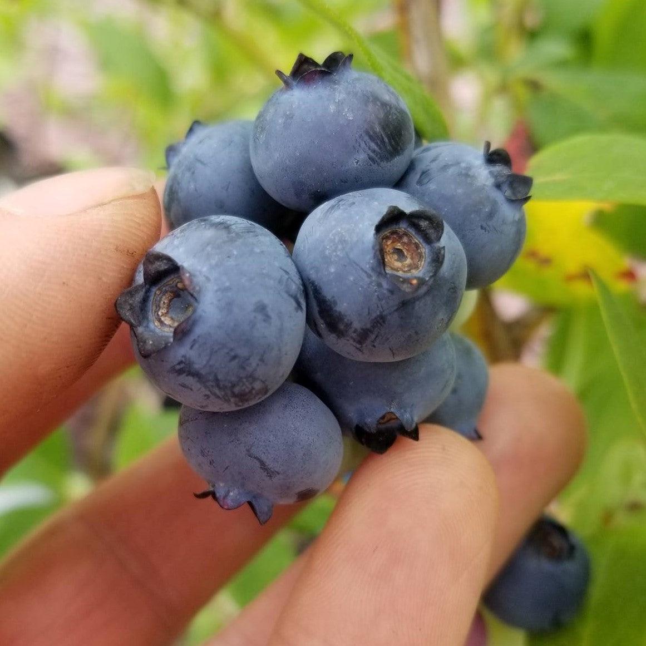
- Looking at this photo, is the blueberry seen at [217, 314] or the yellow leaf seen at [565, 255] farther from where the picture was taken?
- The yellow leaf.
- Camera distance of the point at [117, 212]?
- I'd say 4.2in.
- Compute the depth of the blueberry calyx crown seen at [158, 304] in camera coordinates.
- Estimated at 3.6in.
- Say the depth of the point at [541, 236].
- Looks like 5.1in.
